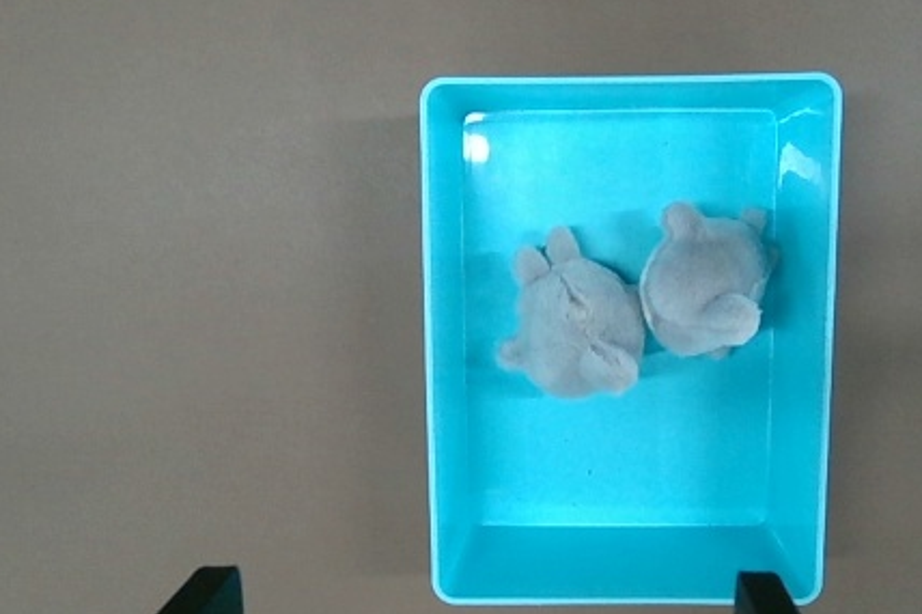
1. Assuming the small white plush toy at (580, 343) stays put, should the blue container at (647, 494) be carried down or up in the picture to reach it?
up
2. From what you can see, is the small white plush toy too wide to fit between fingers opened to 10 centimetres?
Nope
3. Please say which way the blue container at (647, 494) must be moved horizontally for it to be centred in this photo.
left
